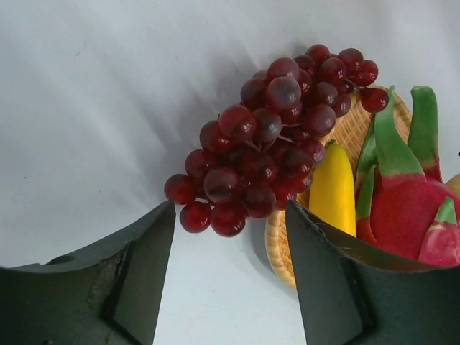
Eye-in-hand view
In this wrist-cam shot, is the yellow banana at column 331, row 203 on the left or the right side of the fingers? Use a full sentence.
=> Relative to the end effector, the yellow banana at column 331, row 203 falls on the right.
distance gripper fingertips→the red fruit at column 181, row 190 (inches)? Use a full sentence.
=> Measured at the fingertips, my distance to the red fruit at column 181, row 190 is 1.5 in.
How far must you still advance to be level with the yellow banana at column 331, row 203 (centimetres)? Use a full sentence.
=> Only counting the approach direction, the yellow banana at column 331, row 203 is forward of the fingertip plane by 3.8 cm.
